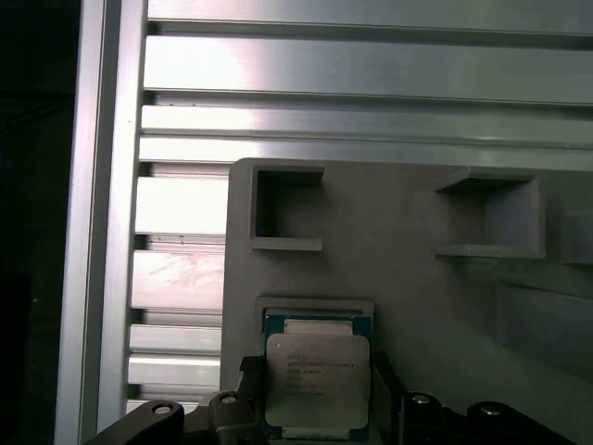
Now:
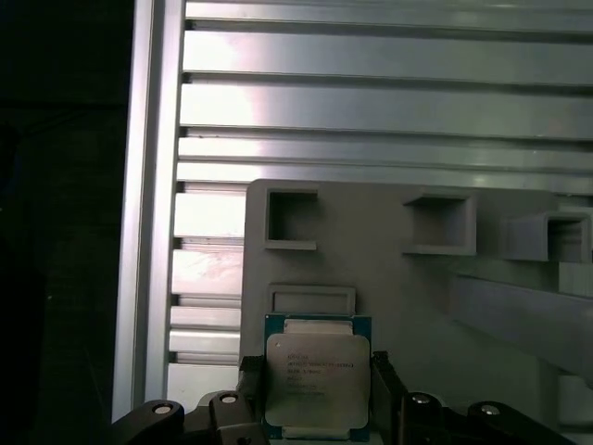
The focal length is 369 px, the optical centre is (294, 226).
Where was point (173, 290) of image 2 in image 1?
[134, 303]
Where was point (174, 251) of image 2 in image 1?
[136, 252]
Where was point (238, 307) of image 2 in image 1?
[218, 325]
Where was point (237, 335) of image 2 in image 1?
[216, 360]
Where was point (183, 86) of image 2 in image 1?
[149, 38]
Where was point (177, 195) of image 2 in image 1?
[140, 179]
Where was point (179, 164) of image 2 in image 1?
[142, 139]
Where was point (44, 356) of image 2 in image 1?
[28, 362]
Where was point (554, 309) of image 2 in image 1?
out of view
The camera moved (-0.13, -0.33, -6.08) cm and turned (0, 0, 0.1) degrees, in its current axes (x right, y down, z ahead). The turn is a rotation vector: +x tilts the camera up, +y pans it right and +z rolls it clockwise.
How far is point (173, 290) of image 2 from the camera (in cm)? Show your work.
In image 1: (134, 303)
Lens distortion: small
With the camera's turn undone = (134, 303) rotated by (0, 0, -0.1) degrees = (134, 303)
Parallax in x = 134 − 173 = -39 px
Pixels from centre = 134 − 294 = -160 px
Depth = (focal length × move right − pixels from centre × move ahead) ÷ parallax = (369 × (-0.13) − (-160) × (-6.08)) ÷ (-39) = (-47.97 − 972.8) ÷ (-39) = -1020.77 ÷ (-39) = 26.2 cm
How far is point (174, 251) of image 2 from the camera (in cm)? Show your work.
In image 1: (136, 252)
Lens distortion: small
With the camera's turn undone = (136, 252) rotated by (0, 0, -0.1) degrees = (136, 252)
Parallax in x = 136 − 174 = -38 px
Pixels from centre = 136 − 294 = -158 px
Depth = (focal length × move right − pixels from centre × move ahead) ÷ parallax = (369 × (-0.13) − (-158) × (-6.08)) ÷ (-38) = (-47.97 − 960.64) ÷ (-38) = -1008.61 ÷ (-38) = 26.5 cm
